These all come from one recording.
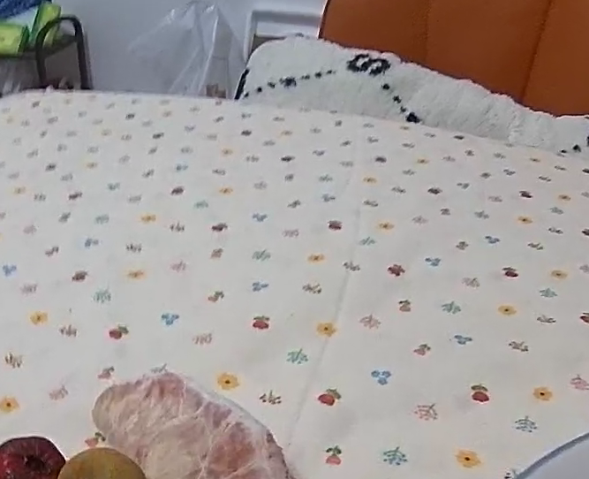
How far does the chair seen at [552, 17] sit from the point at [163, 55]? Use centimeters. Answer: about 104.4cm
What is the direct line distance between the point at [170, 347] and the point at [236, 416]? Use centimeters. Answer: about 6.5cm
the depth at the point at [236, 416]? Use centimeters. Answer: about 19.0cm
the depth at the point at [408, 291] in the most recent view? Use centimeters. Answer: about 28.4cm
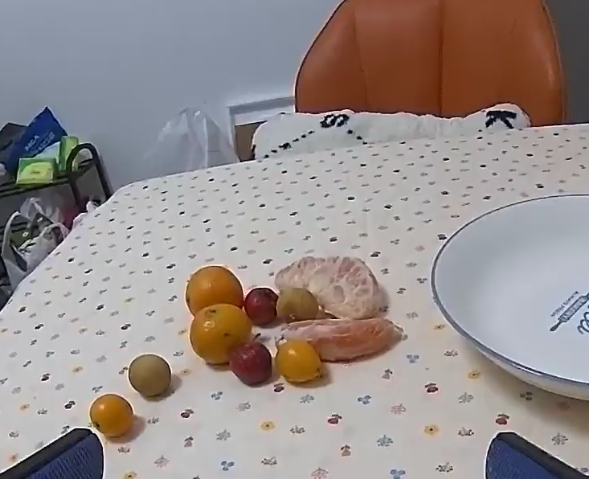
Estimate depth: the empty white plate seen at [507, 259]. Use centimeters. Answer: about 38.7cm
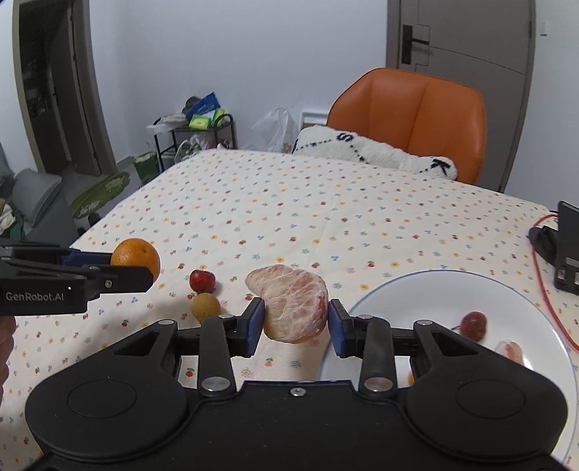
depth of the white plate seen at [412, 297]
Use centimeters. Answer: about 19.9cm
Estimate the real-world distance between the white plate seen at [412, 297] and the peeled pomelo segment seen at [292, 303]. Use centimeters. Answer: about 11.8cm
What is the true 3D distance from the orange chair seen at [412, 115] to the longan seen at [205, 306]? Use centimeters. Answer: about 73.2cm
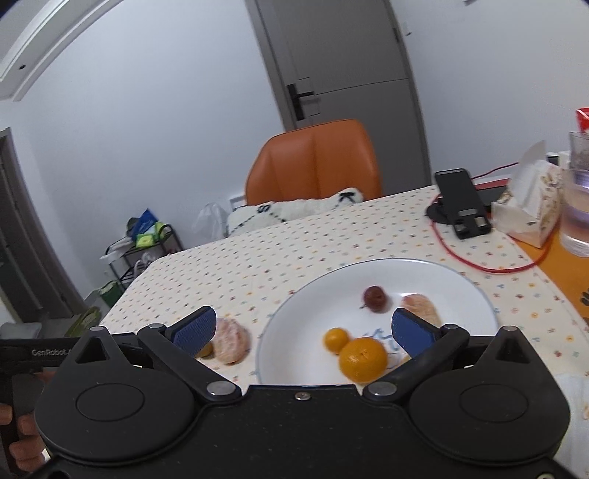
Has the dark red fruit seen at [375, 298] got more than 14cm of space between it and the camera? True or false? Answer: true
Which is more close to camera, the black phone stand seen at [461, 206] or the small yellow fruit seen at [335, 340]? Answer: the small yellow fruit
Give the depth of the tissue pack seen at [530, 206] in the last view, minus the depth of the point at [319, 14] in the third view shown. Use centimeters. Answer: -95.8cm
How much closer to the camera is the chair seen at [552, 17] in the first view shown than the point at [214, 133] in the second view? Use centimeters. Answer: 115.5cm
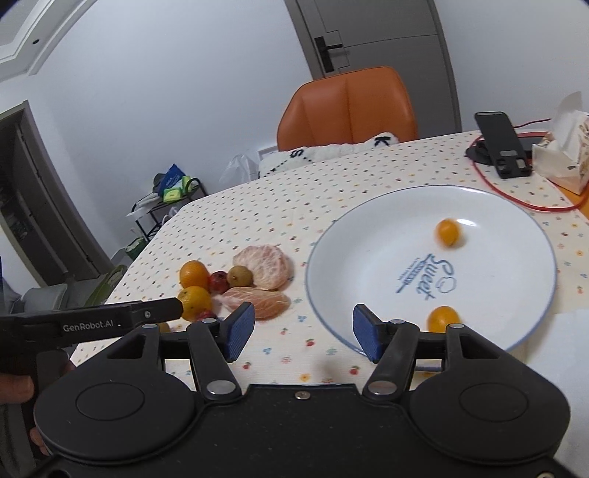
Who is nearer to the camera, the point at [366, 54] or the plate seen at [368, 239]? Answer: the plate seen at [368, 239]
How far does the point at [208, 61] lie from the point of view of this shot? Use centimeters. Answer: about 142.1cm
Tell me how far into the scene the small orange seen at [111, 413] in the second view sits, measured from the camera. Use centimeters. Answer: about 32.2cm
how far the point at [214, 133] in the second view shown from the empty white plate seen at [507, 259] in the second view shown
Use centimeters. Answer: about 154.5cm
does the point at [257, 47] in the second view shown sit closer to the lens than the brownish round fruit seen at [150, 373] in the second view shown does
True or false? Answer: false
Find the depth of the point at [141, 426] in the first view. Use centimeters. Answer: about 19.5cm
